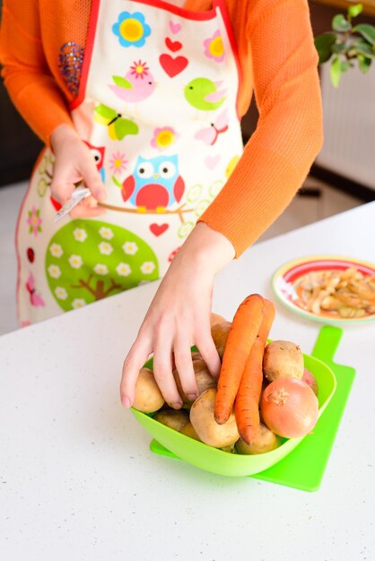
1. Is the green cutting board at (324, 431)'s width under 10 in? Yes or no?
yes
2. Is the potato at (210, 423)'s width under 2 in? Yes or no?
no
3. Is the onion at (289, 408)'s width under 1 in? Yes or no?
no
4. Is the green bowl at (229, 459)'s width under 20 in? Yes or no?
yes
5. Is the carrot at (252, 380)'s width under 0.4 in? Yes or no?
no
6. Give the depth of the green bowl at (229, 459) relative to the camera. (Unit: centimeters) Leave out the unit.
126.7
